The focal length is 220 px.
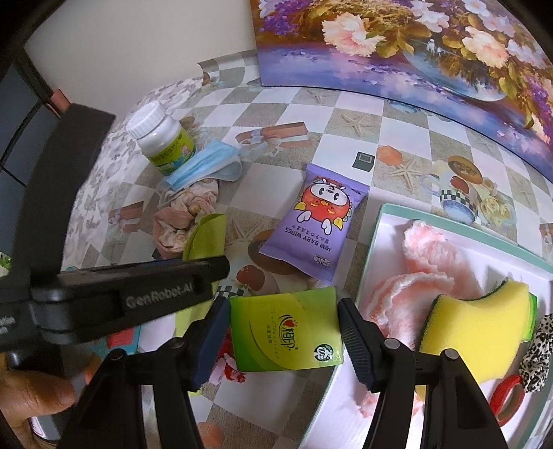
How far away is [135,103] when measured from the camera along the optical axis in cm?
52.1

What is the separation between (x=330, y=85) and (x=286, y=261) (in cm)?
28.2

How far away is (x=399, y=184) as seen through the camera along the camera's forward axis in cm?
19.2

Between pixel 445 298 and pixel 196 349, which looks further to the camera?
pixel 445 298

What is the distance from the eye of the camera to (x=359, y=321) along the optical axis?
0.285ft

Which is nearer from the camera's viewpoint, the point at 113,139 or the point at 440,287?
the point at 440,287

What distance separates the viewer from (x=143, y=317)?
62 millimetres

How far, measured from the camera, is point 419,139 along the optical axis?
211 mm

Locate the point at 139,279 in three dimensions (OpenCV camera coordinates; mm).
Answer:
(-49, 18, 65)

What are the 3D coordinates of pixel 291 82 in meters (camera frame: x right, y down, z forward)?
(0.023, -0.237, 0.304)

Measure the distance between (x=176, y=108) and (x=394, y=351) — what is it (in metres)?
0.507

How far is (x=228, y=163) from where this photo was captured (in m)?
0.221

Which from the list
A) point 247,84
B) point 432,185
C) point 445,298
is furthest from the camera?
point 247,84

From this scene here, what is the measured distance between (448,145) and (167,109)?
524mm

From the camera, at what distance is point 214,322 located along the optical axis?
9.0 centimetres

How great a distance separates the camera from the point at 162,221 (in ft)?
0.693

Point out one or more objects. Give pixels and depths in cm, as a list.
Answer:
- green tissue pack [284,330]: 10.8 cm
- white tray [380,220]: 16.0 cm
